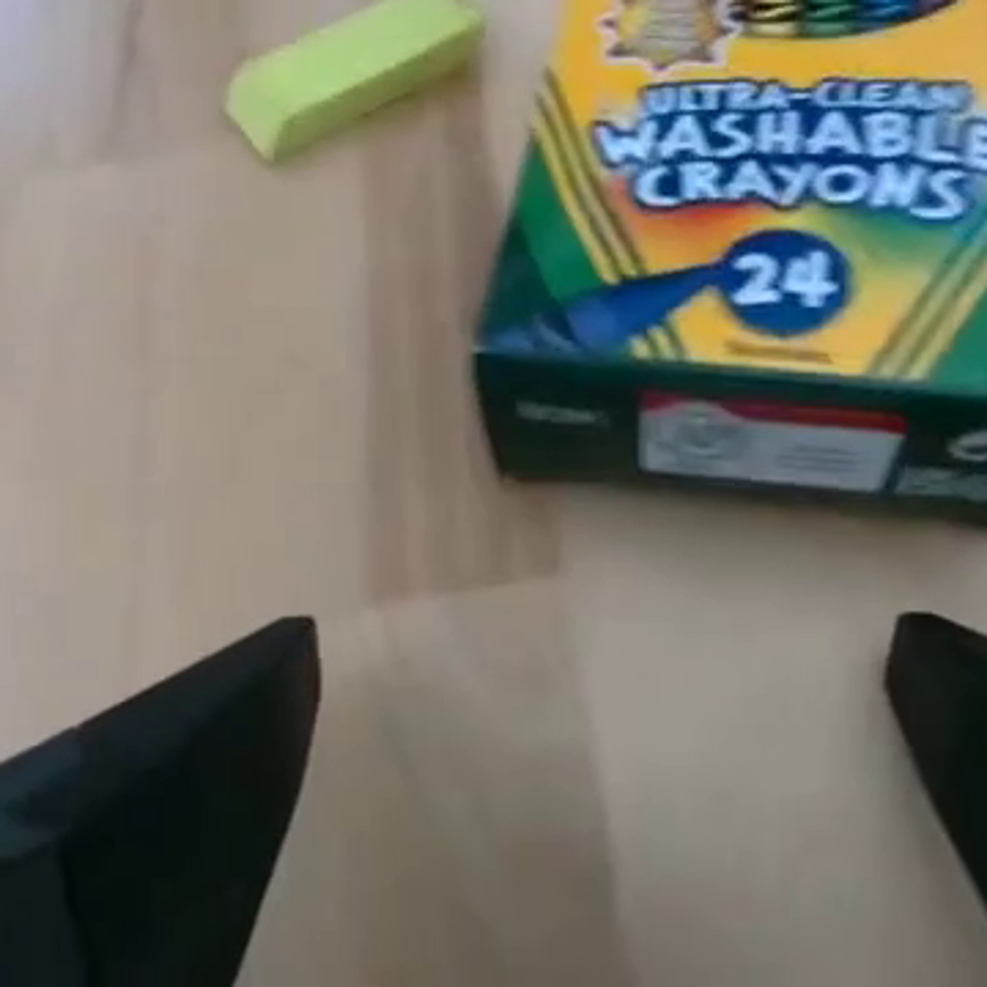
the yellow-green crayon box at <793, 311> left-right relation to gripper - right
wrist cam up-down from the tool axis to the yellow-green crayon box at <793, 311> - 4.0cm up
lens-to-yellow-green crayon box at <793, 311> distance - 10.3cm
